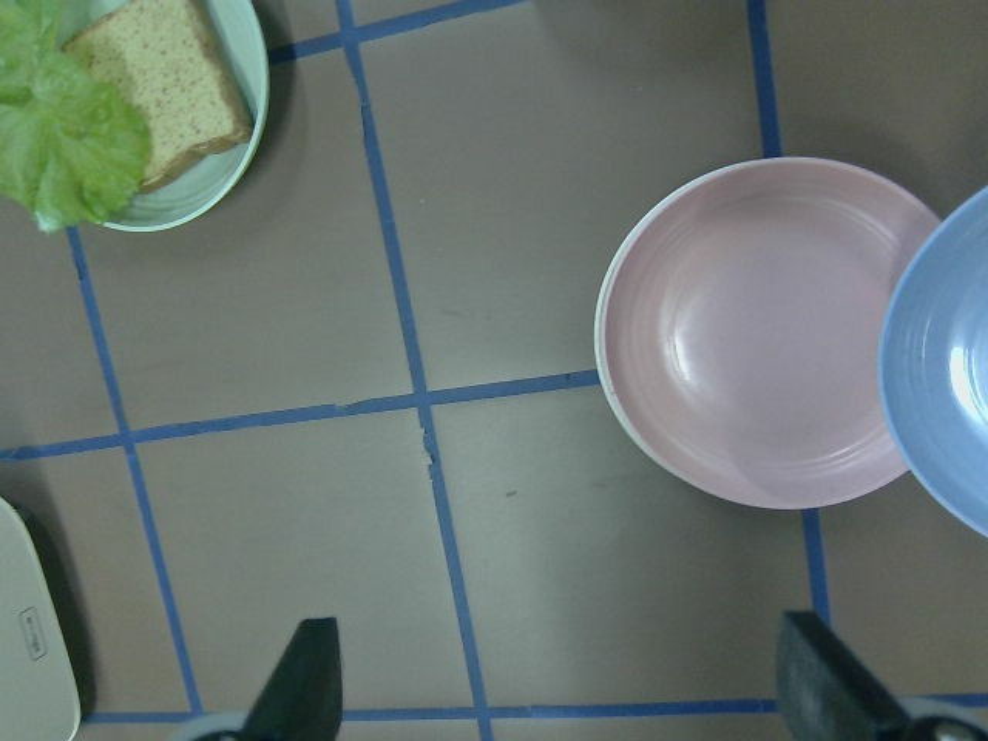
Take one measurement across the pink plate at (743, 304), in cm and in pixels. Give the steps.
Physical size: about 19.9 cm
Edge pixels: (736, 501), (781, 158)
Size in the image = sqrt((781 - 736)^2 + (501 - 158)^2) = 346 px
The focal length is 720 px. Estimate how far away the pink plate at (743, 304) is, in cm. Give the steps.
Depth = focal length * physical size / size in the image = 720 * 19.9 / 346 = 41.4 cm
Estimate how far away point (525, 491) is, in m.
0.49
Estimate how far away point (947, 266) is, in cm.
37.6
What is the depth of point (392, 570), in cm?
51.9
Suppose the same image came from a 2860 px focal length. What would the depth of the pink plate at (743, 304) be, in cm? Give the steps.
Depth = focal length * physical size / size in the image = 2860 * 19.9 / 346 = 164.5 cm
